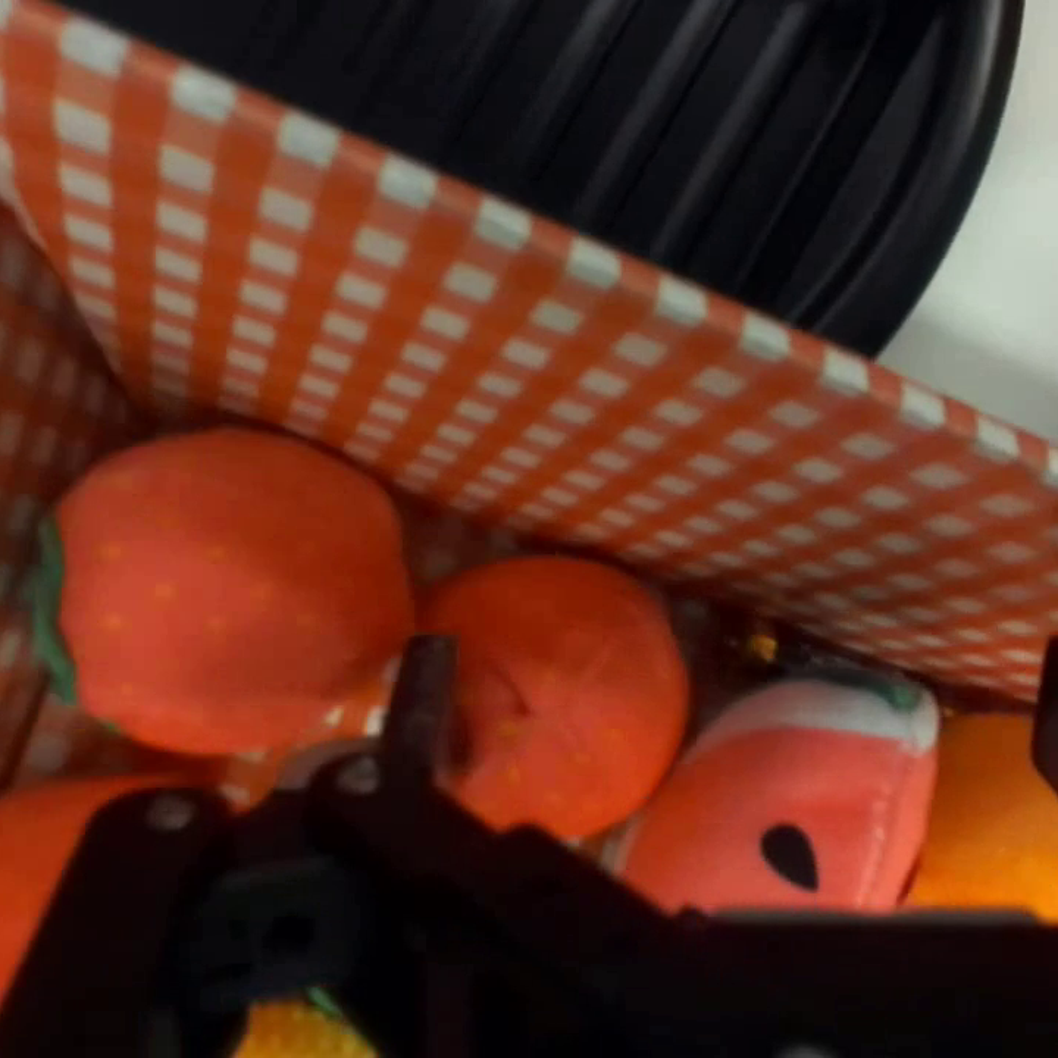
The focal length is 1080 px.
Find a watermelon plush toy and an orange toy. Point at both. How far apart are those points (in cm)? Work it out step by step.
Watermelon plush toy: at (788, 808), depth: about 17.0 cm
Orange toy: at (1010, 823), depth: about 18.7 cm
Offset in the image plane: about 4.3 cm
Depth offset = 18.7 - 17.0 = 1.7 cm
Distance = sqrt(offset in the image plane^2 + depth offset^2) = sqrt(4.3^2 + 1.7^2) = 4.6 cm
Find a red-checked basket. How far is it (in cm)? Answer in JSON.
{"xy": [475, 322], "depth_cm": 13.4}
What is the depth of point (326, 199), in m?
0.118
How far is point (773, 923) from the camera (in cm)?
9.7
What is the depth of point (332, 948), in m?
0.116
